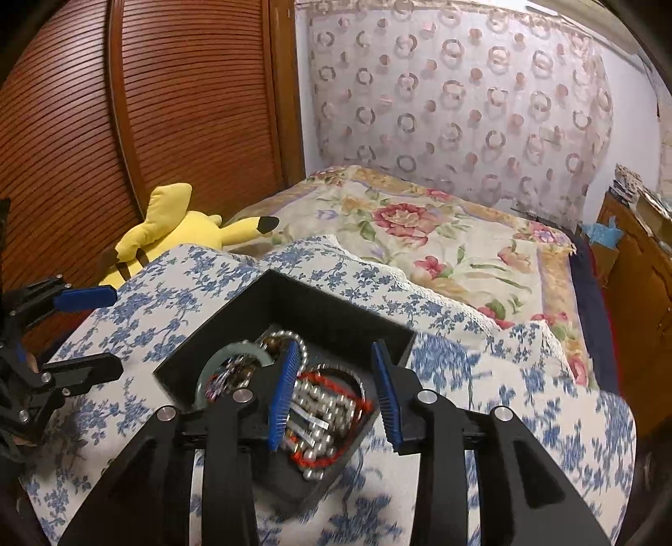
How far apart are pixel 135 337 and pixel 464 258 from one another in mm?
859

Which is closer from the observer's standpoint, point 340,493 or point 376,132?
point 340,493

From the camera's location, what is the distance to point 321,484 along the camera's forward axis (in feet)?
0.30

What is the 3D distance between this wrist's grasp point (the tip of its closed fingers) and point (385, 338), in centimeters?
5.0

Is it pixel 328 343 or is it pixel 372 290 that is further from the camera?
pixel 372 290

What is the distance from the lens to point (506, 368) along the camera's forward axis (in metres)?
0.18

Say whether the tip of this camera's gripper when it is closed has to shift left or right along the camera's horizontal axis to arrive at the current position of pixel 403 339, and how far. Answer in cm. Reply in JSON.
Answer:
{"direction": "right", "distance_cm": 4.3}

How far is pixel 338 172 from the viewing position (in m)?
1.21

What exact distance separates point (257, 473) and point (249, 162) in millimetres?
1142

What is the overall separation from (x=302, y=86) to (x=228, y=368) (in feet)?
7.20

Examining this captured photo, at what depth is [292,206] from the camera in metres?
0.97

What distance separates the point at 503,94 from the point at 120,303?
203.6 centimetres

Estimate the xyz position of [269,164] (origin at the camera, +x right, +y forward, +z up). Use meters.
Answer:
(-0.311, 1.117, 0.569)

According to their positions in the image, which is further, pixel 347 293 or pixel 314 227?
pixel 314 227

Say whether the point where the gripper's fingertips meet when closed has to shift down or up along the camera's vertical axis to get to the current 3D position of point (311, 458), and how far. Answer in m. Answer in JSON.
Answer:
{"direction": "down", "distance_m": 0.069}

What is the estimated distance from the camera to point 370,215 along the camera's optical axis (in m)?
0.98

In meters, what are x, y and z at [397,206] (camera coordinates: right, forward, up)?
(0.265, 1.038, 0.322)

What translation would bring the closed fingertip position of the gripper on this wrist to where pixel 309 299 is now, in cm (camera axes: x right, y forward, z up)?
(-2.0, 6.5, 2.5)

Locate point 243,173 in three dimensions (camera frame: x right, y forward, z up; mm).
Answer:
(-394, 1004, 475)

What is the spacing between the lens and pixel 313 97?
5.649 feet

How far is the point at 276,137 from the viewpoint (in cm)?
108.2

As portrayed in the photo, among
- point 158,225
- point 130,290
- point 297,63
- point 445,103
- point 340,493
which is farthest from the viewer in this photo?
point 297,63

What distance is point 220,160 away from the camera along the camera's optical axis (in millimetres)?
872

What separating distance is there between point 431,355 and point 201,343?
0.18 metres

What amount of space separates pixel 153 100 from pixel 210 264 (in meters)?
0.71

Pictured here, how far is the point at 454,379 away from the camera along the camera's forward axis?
7.18 inches

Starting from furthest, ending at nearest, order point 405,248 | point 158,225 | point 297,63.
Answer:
point 297,63 > point 405,248 > point 158,225
